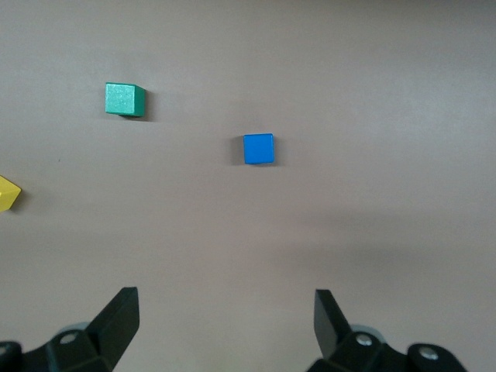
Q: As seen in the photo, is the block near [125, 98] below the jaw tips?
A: No.
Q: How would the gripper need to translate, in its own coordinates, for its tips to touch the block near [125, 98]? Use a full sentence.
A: The arm brings its fingertips to the block near [125, 98] by translating the gripper 7.5 inches to the left, 6.5 inches up and 13.7 inches forward.
